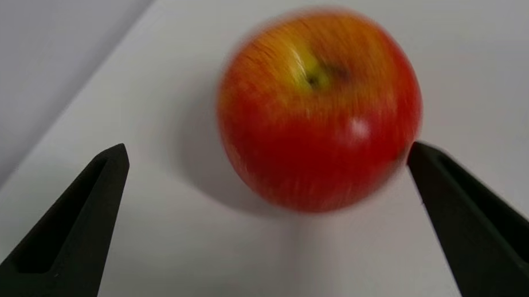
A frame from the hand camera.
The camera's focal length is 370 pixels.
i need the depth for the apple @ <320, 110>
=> 134 millimeters.
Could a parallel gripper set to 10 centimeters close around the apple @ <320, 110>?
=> Yes.
